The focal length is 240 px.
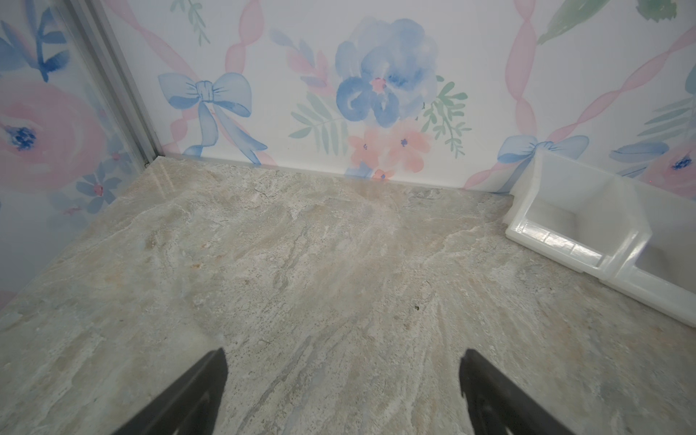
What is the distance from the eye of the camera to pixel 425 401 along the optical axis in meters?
0.219

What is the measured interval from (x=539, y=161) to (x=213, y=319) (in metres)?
0.494

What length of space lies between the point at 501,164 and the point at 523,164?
0.041m

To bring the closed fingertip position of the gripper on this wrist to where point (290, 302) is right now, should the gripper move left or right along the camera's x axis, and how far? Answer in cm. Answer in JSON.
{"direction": "left", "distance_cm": 5.7}

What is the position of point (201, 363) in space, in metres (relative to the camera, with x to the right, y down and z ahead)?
(-0.048, 0.044, 0.083)

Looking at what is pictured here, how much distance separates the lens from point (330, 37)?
336mm

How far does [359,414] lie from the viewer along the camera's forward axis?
0.686ft

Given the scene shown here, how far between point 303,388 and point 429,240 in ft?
0.795

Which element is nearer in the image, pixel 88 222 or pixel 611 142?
pixel 88 222

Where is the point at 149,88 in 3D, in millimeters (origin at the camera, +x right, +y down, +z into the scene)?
(-306, -201, 388)

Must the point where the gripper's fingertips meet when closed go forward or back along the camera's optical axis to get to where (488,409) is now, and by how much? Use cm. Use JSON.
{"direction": "back", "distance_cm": 1.7}

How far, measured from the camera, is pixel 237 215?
0.349 m

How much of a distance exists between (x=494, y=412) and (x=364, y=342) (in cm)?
18.7

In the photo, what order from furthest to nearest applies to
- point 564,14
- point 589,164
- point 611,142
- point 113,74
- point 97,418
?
point 589,164 → point 611,142 → point 113,74 → point 564,14 → point 97,418

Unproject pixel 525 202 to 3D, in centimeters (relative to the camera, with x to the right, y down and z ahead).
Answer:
(25.8, -2.7, 34.4)

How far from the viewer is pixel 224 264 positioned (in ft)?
0.963

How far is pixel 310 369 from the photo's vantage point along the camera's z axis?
0.749 feet

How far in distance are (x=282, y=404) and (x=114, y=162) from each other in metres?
0.442

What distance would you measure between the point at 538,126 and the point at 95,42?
661mm

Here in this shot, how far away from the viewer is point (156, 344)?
0.229 m

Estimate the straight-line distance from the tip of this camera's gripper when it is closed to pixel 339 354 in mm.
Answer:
161

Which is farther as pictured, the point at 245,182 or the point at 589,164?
the point at 589,164

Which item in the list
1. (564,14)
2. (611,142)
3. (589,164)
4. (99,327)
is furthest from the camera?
(589,164)

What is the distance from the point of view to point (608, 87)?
0.359 metres

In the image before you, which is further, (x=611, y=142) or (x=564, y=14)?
(x=611, y=142)

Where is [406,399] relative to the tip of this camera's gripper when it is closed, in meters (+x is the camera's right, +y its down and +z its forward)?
(0.059, 0.098, 0.126)

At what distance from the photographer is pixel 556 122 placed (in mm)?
395
